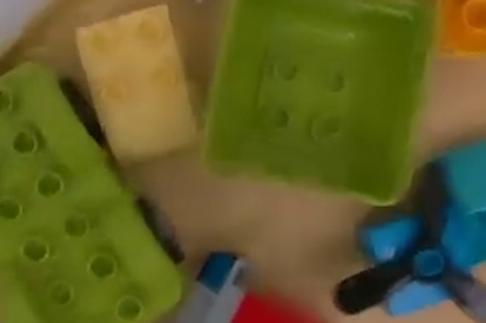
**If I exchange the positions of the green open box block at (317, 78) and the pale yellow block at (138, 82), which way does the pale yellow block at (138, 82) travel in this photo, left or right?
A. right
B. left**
A

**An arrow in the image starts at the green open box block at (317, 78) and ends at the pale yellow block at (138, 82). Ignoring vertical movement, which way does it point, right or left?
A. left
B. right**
A

